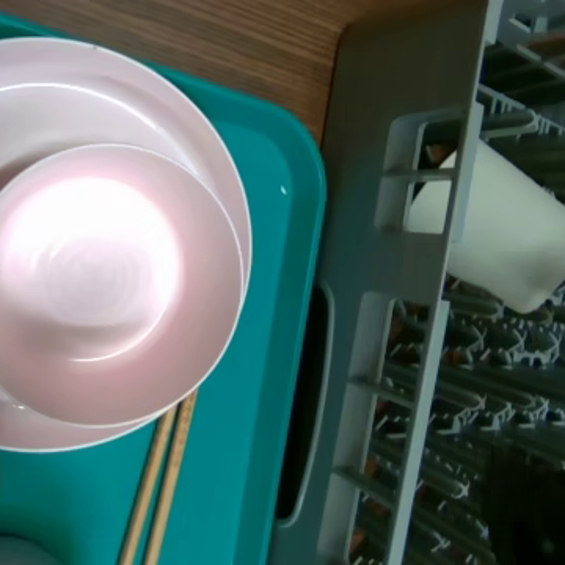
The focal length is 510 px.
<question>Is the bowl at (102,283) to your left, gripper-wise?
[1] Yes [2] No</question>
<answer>[1] Yes</answer>
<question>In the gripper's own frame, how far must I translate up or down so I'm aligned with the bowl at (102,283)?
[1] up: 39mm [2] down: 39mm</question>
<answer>[2] down: 39mm</answer>
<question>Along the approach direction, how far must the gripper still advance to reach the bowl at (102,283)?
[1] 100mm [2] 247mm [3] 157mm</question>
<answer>[3] 157mm</answer>
